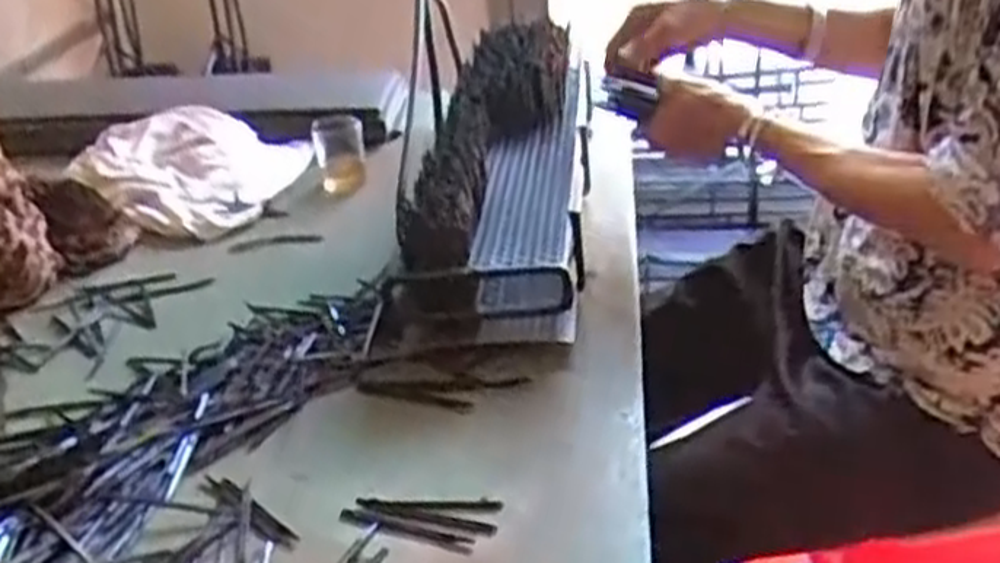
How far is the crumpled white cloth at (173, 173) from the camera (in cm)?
121.7
